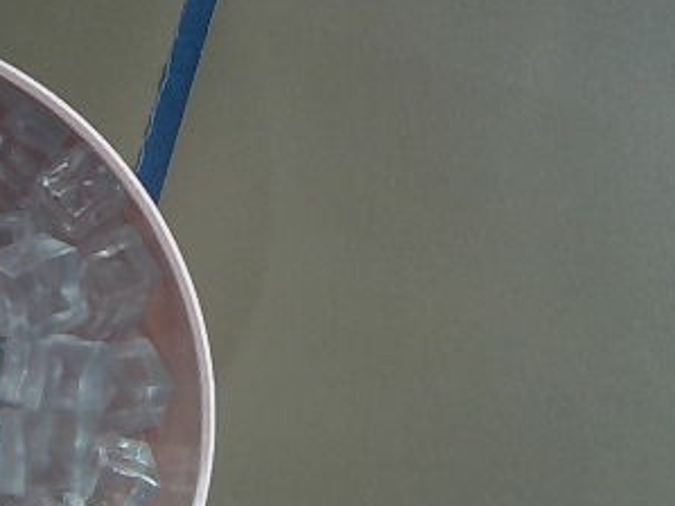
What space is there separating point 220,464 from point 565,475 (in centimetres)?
12.0

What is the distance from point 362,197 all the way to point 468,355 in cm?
6.6

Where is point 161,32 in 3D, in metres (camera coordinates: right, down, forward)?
(-0.059, -0.074, 0.344)

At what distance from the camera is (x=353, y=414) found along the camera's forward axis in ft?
1.21

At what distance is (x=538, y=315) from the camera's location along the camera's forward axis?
36.6 centimetres

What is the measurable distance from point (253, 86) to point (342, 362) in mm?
99

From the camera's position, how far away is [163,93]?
0.35 meters

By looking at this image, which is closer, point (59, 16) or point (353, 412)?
point (59, 16)

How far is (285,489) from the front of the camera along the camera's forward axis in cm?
37.0

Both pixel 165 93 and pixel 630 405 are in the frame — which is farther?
pixel 630 405

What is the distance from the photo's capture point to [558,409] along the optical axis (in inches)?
14.62

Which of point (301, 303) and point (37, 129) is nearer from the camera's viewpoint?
point (37, 129)

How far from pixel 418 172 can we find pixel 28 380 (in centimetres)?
14.5

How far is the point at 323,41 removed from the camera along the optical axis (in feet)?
1.14

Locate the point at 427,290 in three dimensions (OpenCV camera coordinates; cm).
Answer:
(3.1, 1.3, 36.2)

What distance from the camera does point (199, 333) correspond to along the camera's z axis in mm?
266

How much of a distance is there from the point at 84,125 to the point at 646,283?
0.21 metres

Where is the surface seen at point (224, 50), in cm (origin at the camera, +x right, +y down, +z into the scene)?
(-3.8, -6.8, 34.7)

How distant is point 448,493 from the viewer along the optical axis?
0.37m

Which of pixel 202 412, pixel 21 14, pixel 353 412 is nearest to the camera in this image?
pixel 202 412

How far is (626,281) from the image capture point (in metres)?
0.37

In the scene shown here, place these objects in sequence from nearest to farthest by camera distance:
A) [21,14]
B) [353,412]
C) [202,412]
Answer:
[202,412] < [21,14] < [353,412]

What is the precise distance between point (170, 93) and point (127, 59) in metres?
0.02
